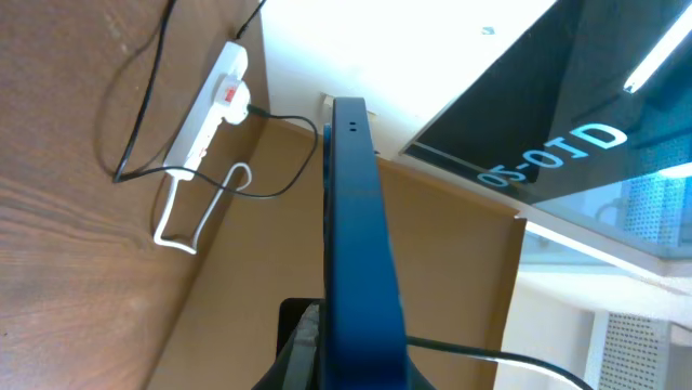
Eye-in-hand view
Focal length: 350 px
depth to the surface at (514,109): 66.4 centimetres.
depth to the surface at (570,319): 217.1 centimetres.
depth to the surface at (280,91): 79.7 centimetres.
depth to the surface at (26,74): 21.9 centimetres.
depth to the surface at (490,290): 91.5 centimetres.
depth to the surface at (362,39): 56.6 centimetres.
